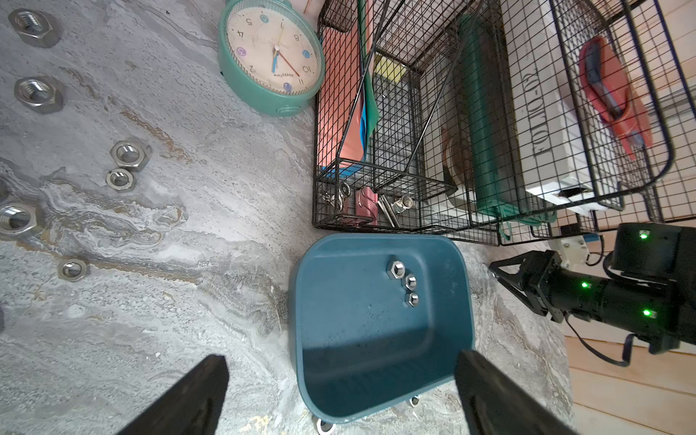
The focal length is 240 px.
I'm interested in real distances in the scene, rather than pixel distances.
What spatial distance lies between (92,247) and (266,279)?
150 mm

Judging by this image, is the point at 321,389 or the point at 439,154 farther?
the point at 439,154

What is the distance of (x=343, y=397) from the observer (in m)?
0.247

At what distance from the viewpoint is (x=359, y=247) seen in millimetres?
309

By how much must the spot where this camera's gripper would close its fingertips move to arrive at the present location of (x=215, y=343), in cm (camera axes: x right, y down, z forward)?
(-12.3, 6.0, 14.2)

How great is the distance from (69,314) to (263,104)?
252mm

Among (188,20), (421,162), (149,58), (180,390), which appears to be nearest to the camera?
(180,390)

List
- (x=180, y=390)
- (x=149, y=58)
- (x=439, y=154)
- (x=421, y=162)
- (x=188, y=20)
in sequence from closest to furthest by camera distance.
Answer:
1. (x=180, y=390)
2. (x=149, y=58)
3. (x=188, y=20)
4. (x=439, y=154)
5. (x=421, y=162)

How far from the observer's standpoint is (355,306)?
31.0 cm

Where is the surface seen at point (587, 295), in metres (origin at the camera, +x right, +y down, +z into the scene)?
(0.326, 0.091, 0.322)

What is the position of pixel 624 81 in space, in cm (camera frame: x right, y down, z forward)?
(25.4, -11.9, 21.9)

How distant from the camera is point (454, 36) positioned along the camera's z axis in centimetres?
36.8

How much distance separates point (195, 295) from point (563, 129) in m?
0.385

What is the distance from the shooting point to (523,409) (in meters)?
0.063

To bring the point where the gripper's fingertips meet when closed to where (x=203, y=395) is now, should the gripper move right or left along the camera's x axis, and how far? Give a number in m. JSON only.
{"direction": "left", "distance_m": 0.046}

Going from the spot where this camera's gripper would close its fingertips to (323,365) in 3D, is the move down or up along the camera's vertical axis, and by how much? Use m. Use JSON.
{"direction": "down", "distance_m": 0.103}

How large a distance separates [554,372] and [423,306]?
1.276 ft

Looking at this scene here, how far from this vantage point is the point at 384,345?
0.321 m

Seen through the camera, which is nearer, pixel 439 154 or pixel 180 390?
pixel 180 390

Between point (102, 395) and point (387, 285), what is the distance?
0.978 ft

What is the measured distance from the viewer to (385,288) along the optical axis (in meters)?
0.336

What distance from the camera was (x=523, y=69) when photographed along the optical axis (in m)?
0.272

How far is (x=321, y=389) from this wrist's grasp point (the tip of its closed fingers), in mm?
206

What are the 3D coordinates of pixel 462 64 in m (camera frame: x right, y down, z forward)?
(0.175, -0.215, 0.353)

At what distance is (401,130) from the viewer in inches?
15.95

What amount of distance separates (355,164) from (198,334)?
0.222 meters
